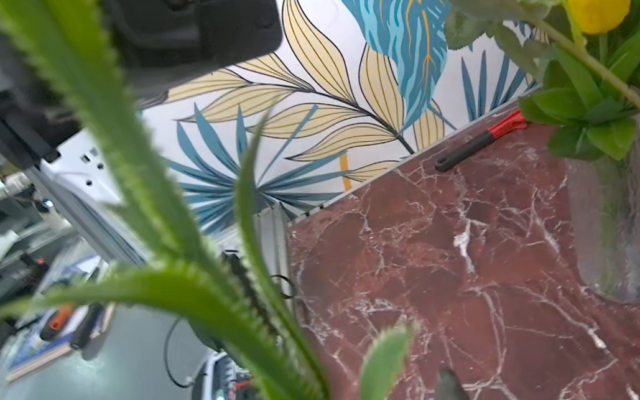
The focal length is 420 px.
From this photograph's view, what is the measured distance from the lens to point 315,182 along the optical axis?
848mm

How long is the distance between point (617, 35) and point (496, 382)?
321 millimetres

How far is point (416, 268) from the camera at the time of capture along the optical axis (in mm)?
573

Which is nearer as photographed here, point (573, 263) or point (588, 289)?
point (588, 289)

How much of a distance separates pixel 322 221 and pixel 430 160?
0.216m

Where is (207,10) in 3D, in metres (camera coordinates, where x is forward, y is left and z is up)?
(0.121, 0.032, 0.051)

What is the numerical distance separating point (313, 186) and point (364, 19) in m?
0.320

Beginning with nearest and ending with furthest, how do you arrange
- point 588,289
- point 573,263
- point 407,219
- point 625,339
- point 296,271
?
1. point 625,339
2. point 588,289
3. point 573,263
4. point 407,219
5. point 296,271

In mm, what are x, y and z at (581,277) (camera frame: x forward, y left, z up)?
(435, -285, -78)

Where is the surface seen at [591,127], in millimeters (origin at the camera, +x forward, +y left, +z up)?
(305, -216, 54)

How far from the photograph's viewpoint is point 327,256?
2.230 feet

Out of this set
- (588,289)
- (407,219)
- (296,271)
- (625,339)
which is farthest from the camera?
(296,271)

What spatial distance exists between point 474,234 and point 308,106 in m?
0.372

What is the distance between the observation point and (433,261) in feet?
1.856

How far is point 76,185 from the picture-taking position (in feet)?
1.449

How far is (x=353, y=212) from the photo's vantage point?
2.381 ft

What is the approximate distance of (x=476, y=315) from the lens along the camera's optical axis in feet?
1.577

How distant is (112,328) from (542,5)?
840 millimetres

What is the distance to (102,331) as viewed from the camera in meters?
0.814

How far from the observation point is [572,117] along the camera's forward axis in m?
0.315

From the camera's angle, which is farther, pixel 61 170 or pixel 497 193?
pixel 497 193

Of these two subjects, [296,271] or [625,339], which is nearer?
[625,339]

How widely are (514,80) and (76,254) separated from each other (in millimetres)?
1091
